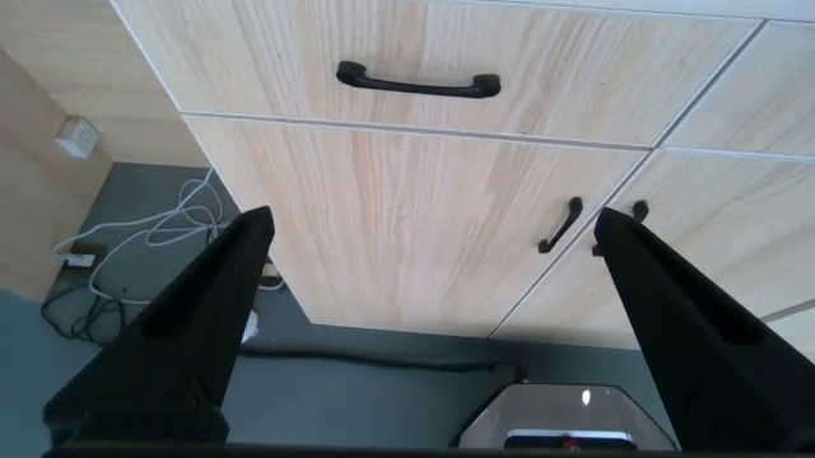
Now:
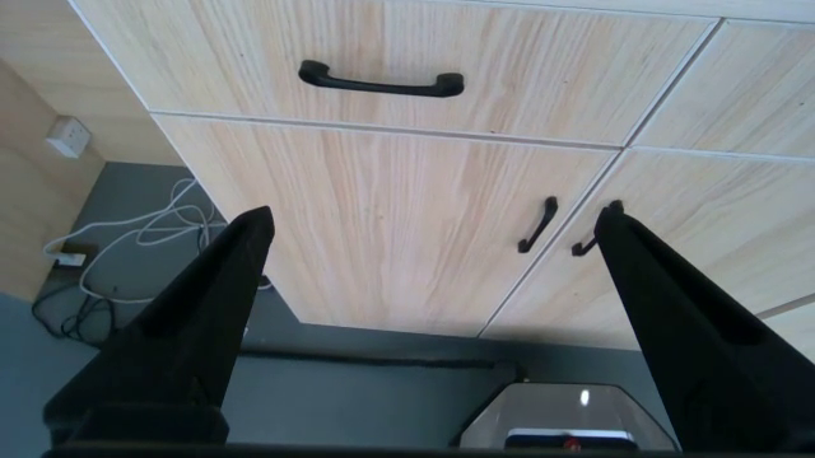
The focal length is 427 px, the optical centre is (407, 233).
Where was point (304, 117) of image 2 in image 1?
[336, 118]
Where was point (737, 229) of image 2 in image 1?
[759, 230]
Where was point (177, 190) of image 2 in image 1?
[186, 190]
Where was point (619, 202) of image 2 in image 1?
[644, 203]
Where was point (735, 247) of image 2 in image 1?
[755, 247]
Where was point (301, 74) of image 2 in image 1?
[337, 75]
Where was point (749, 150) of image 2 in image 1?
[779, 151]
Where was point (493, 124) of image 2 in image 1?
[525, 125]
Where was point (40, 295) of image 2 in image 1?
[49, 296]
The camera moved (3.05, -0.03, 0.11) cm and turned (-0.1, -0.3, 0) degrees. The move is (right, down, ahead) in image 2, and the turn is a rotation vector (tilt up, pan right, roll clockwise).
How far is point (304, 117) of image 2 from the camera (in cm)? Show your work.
Match in image 1: (336, 118)
Lens distortion: small
Without the rotation = (336, 118) rotated by (0.1, 0.3, 0) degrees = (338, 117)
Disparity in x = 338 - 304 = 34 px
Pixels from centre = 338 - 407 = -69 px
Depth = (focal length * move right - pixels from centre * move ahead) / disparity = (427 * 3.05 - (-69) * 0.11) / 34 = (1302.35 - (-7.59)) / 34 = 1309.94 / 34 = 38.5 cm
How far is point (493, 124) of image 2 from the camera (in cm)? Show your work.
Match in image 1: (525, 125)
Lens distortion: small
Without the rotation = (525, 125) rotated by (0.1, 0.3, 0) degrees = (527, 124)
Disparity in x = 527 - 493 = 34 px
Pixels from centre = 527 - 407 = 120 px
Depth = (focal length * move right - pixels from centre * move ahead) / disparity = (427 * 3.05 - 120 * 0.11) / 34 = (1302.35 - 13.2) / 34 = 1289.15 / 34 = 37.9 cm
